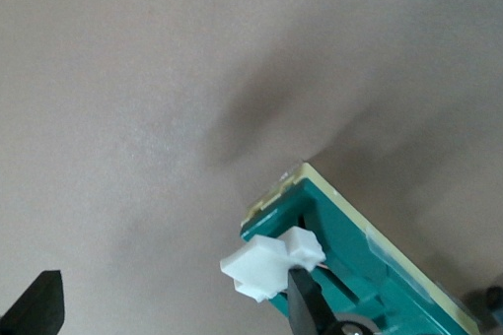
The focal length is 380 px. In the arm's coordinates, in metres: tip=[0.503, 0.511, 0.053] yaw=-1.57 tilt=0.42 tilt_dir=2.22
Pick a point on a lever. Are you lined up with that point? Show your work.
Lever: pixel (269, 262)
Spot straight below the gripper: (213, 210)
Gap right in the picture ≈ 0.039 m
Gap up in the picture ≈ 0.013 m, ignoring height (the point only appears below the landing spot because of the viewpoint)
Picture right, in the arm's axes = (cos(yaw), sin(yaw)) = (cos(-1.57), sin(-1.57)) = (0.001, -1.000)
Picture up, in the arm's axes = (-sin(yaw), cos(yaw)) = (1.000, 0.001)
Move = gap right × picture right + gap up × picture up = 0.039 × (0.001, -1.000) + 0.013 × (1.000, 0.001) = (0.013, -0.039) m
Target = tip + move = (0.503, 0.511) + (0.013, -0.039) = (0.516, 0.472) m
Distance to move = √(0.013² + (-0.039)²) = 0.041 m
Lined up (within 0.02 m)? 0.041 ≥ 0.02, so no
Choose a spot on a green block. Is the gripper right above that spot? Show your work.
Green block: pixel (365, 268)
Spot straight below the gripper: (213, 210)
Gap right in the picture ≈ 0.077 m
Gap up in the picture ≈ 0.005 m, ignoring height (the point only appears below the landing spot because of the viewpoint)
Picture right, in the arm's axes = (cos(yaw), sin(yaw)) = (cos(-1.57), sin(-1.57)) = (0.001, -1.000)
Picture up, in the arm's axes = (-sin(yaw), cos(yaw)) = (1.000, 0.001)
Move = gap right × picture right + gap up × picture up = 0.077 × (0.001, -1.000) + 0.005 × (1.000, 0.001) = (0.005, -0.077) m
Target = tip + move = (0.503, 0.511) + (0.005, -0.077) = (0.508, 0.434) m
Distance to move = √(0.005² + (-0.077)²) = 0.077 m
Lined up (within 0.02 m)? 0.077 ≥ 0.02, so no
